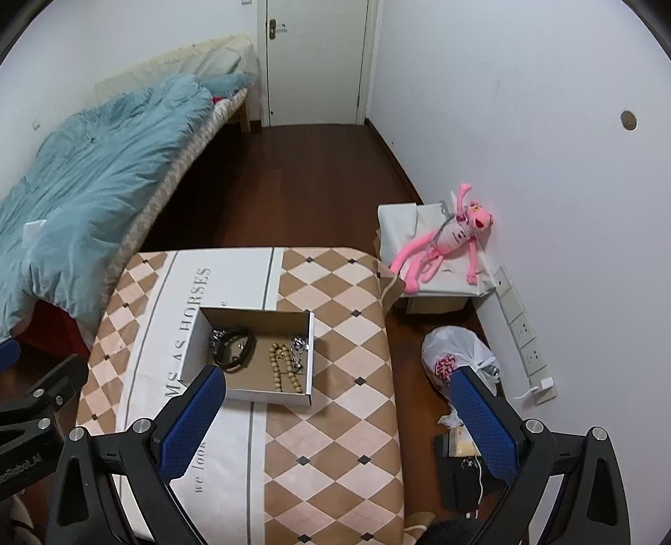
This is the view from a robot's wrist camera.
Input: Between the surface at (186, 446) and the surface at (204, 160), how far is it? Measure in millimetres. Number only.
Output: 2110
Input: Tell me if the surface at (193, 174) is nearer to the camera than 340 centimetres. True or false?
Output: True
